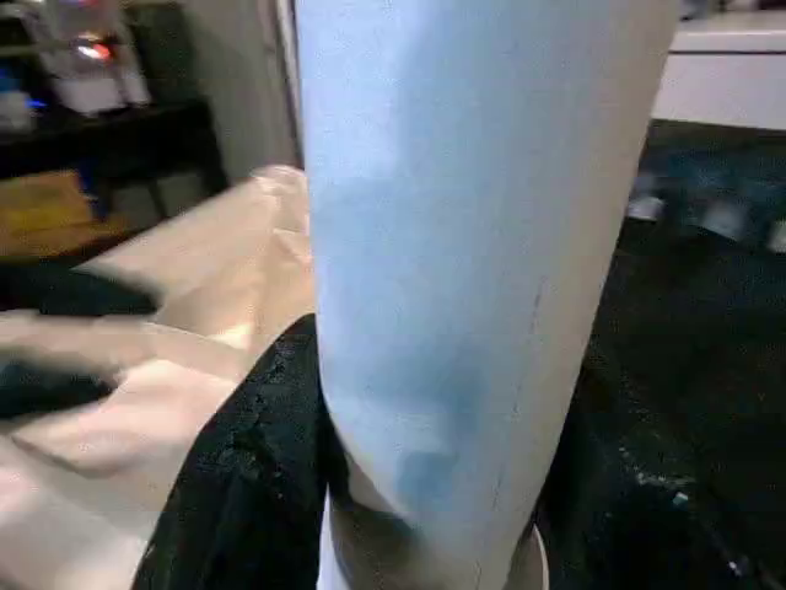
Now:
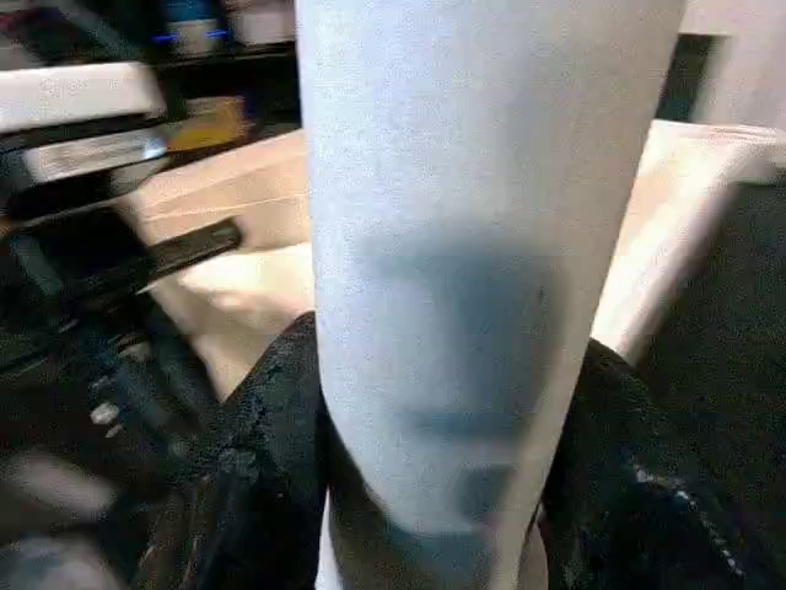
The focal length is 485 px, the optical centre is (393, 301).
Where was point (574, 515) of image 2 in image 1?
on the gripper
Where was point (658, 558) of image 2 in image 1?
on the gripper
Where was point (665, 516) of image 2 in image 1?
on the gripper
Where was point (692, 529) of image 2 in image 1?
on the gripper
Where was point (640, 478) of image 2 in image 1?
on the gripper
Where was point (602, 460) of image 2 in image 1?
on the gripper
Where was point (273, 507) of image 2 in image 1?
on the gripper
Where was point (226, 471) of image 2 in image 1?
on the gripper
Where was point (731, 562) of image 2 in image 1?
on the gripper
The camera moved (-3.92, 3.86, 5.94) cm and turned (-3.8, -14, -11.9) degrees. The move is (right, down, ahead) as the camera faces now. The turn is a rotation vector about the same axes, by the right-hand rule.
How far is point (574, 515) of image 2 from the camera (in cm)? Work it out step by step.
Same point in image 1: it moves with the camera, so can't triangulate
Depth by eye ≈ 7.2 cm
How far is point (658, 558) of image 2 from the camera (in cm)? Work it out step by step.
Same point in image 1: it moves with the camera, so can't triangulate
Depth by eye ≈ 5.8 cm
